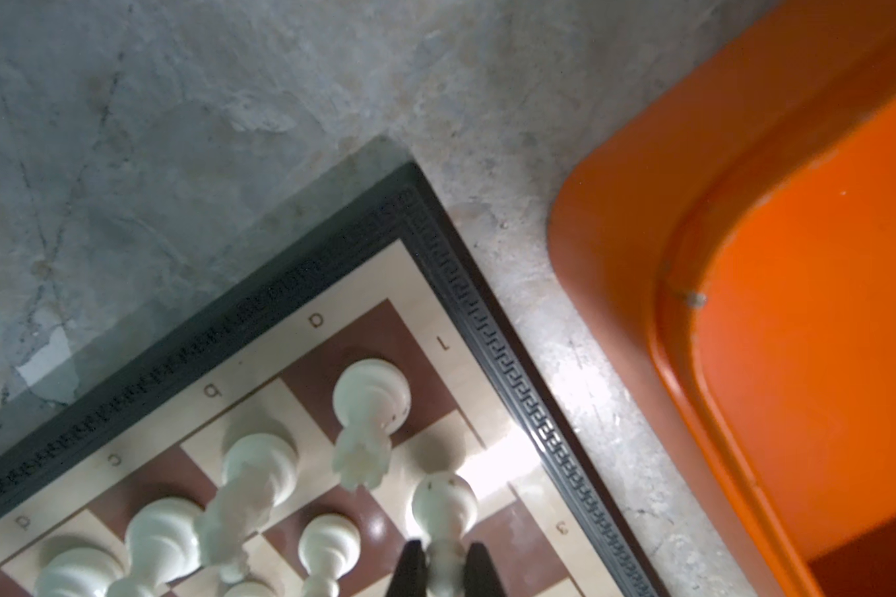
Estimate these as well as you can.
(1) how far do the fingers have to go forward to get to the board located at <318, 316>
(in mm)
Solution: Roughly 30 millimeters.
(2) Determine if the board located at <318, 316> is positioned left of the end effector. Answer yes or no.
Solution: Yes.
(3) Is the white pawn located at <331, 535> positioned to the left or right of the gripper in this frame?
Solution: Left.
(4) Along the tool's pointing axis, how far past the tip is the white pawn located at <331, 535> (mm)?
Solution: Roughly 16 millimeters.
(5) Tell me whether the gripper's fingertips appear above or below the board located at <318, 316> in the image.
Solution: Below.
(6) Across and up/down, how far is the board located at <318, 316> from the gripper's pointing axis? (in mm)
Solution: 27 millimeters to the left; 40 millimeters up.
